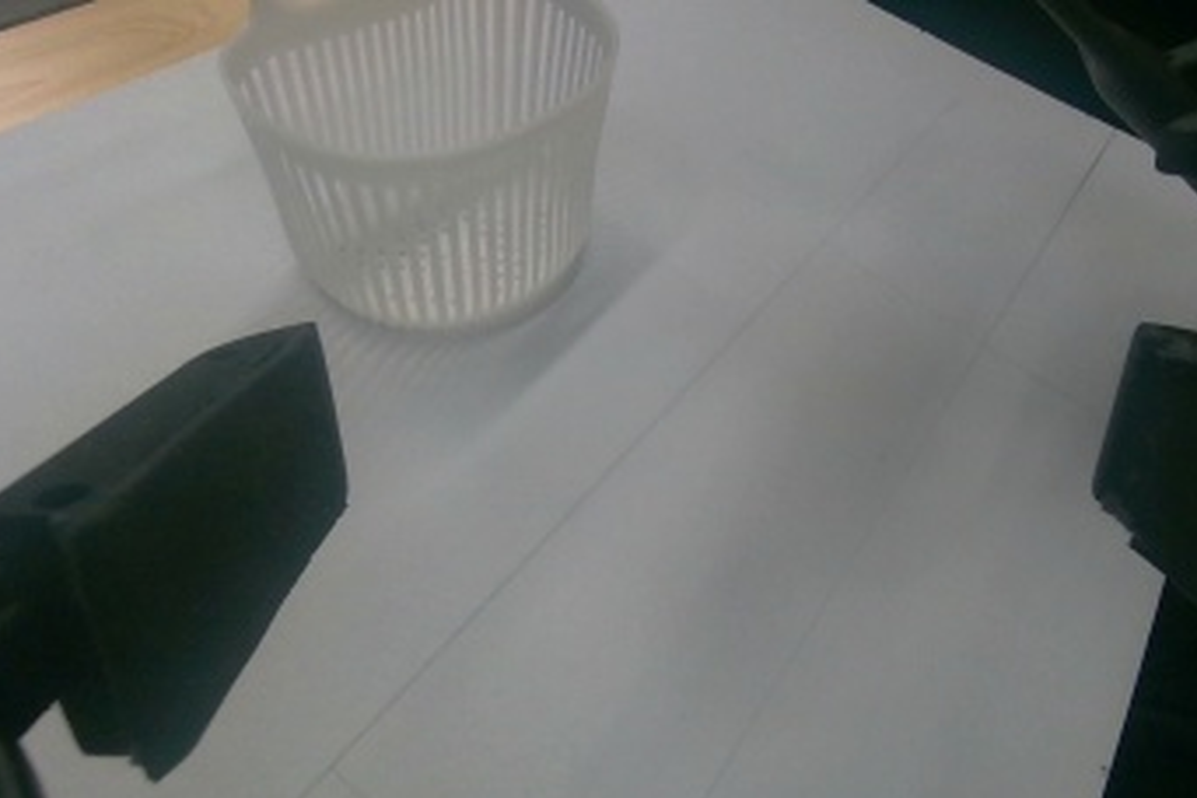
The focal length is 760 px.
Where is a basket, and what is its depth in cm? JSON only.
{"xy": [421, 103], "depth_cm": 31.8}
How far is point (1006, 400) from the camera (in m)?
0.34
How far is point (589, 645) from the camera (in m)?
0.25
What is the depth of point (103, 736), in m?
0.06
